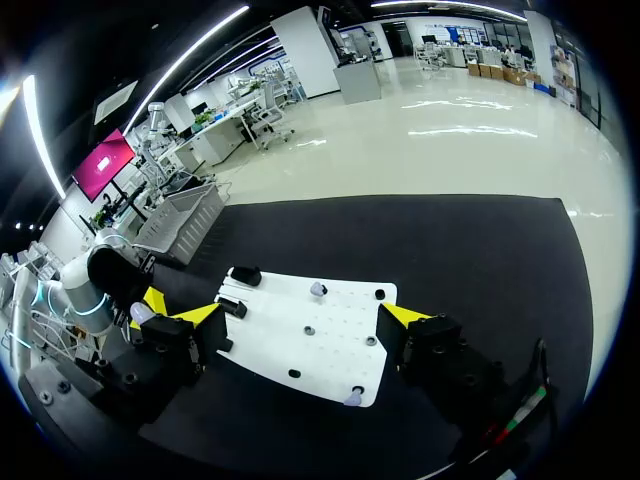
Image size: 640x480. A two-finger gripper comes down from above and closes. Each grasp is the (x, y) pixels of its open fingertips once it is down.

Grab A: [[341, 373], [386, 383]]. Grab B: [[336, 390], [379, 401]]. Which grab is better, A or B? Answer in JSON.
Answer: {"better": "B", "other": "misses"}

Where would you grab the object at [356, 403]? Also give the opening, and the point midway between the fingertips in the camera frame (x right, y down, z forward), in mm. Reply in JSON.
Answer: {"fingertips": [[340, 392], [374, 396]], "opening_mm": 38, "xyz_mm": [53, 173, 174]}

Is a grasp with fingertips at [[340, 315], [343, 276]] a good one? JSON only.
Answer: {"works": false, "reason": "misses"}

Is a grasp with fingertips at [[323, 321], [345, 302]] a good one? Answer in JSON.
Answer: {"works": false, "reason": "misses"}

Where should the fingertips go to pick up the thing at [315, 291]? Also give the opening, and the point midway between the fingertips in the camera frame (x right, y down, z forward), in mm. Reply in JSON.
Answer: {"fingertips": [[311, 305], [333, 288]], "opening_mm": 37, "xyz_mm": [20, 86, 276]}

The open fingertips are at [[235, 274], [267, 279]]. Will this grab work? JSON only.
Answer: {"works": true}

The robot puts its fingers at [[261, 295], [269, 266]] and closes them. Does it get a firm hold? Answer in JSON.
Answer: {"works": false, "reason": "slips"}

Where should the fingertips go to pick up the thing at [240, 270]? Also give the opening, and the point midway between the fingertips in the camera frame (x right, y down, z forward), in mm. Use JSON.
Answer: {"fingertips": [[242, 297], [256, 262]], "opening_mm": 69, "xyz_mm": [-99, 77, 342]}

